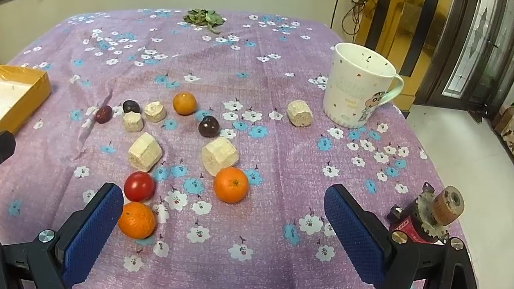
If we cropped this photo down to only its left half, would the red tomato near (138, 185) still be in it? Return JSON. Answer: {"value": "yes"}
Tracing a straight line with your finger from the white mug toward the orange near (231, 181), do you move right or left? Return JSON. Answer: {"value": "left"}
A person faces the camera. To push the white mug toward the red tomato near (138, 185), which way should they slide it, their right or left? Return JSON. Answer: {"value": "right"}
Suppose the white mug exactly fills one box and the orange near (231, 181) exactly fills another. Which box holds the orange near (231, 181), the smaller box or the bigger box? Return JSON. Answer: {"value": "the smaller box"}
Suppose the right arm holds the white mug and the left arm holds the orange near (231, 181), each across its width. Which arm has its fingers farther apart, left arm or right arm? Return JSON. Answer: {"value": "right arm"}
